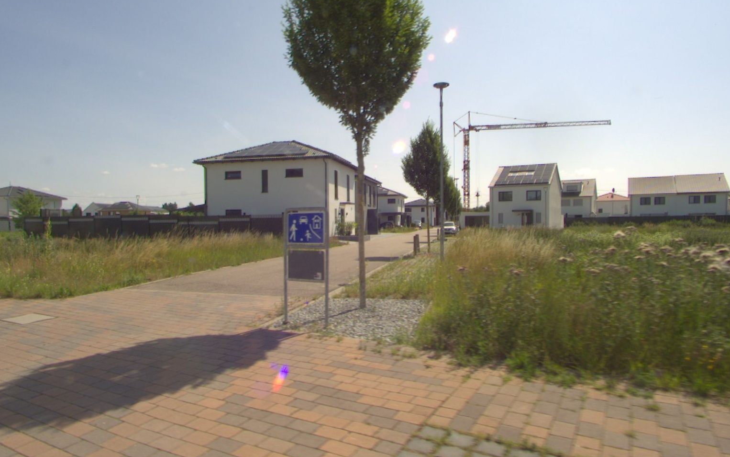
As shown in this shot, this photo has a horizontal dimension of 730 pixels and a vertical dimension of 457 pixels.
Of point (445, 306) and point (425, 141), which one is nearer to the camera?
point (445, 306)

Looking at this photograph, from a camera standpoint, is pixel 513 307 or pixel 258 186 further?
pixel 258 186

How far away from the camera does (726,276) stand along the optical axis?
17.4 ft

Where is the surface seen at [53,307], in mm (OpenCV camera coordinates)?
(-5622, 1362, 8153)

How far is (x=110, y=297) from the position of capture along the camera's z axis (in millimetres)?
9073

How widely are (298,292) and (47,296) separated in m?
5.01

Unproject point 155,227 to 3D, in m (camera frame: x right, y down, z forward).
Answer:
(-16.05, -0.10, 35.05)

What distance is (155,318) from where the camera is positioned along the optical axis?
718 centimetres

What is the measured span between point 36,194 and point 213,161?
72.0ft

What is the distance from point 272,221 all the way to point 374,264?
17335mm

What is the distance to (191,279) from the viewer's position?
1175cm

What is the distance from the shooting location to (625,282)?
4.91m

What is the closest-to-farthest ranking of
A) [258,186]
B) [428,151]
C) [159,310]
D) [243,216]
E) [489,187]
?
[159,310] → [428,151] → [243,216] → [258,186] → [489,187]

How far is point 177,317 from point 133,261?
5.80 metres

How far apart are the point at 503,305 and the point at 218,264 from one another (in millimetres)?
11136

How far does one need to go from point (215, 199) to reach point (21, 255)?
26.4 metres

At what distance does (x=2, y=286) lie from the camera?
939cm

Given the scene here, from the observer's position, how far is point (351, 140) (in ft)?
23.8

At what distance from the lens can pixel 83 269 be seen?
11209mm

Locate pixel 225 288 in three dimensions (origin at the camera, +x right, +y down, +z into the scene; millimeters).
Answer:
(-3173, 1303, 10434)

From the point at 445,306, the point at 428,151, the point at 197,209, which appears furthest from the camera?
the point at 197,209

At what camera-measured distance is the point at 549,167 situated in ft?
221

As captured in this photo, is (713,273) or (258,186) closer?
(713,273)
